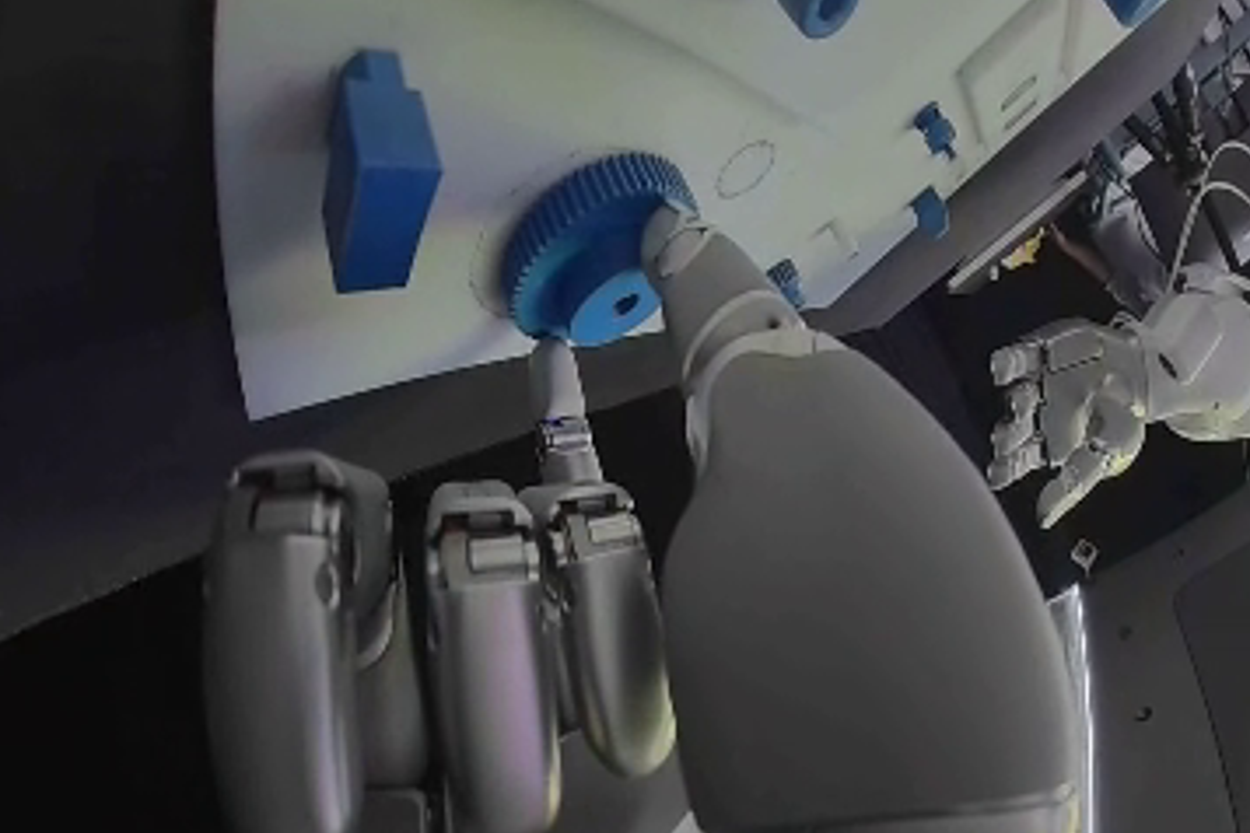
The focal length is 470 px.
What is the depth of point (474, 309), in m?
0.129
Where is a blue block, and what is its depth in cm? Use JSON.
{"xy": [386, 169], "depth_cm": 4.9}
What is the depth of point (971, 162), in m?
0.261
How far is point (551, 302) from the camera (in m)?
0.129
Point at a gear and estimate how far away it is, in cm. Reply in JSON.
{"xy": [593, 243], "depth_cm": 11.9}
